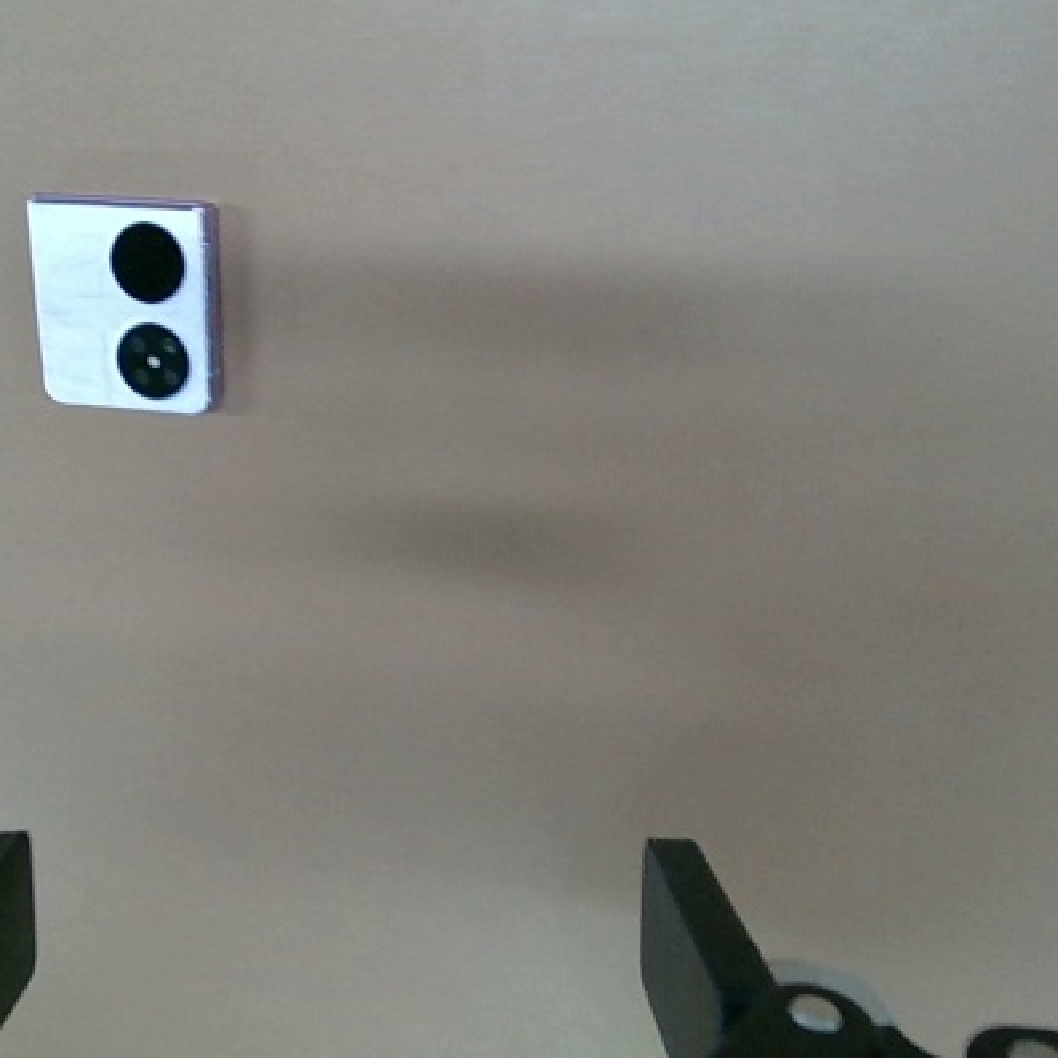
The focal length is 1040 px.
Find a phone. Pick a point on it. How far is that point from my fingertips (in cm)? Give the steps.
Where the fingertips would meet: at (340, 860), depth ≈ 16.4 cm
Phone: at (131, 302), depth ≈ 40.7 cm
Forward = object depth − fingertip depth = 40.7 − 16.4 = 24.3 cm
Right of the fingertips ≈ -9.8 cm
Down from the fingertips ≈ -12.8 cm
Distance = √(forward² + right² + down²) = √(24.3² + (-9.8)² + (-12.8)²) = 29.2 cm
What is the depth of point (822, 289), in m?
0.372
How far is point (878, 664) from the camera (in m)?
0.417
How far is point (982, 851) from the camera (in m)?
0.437
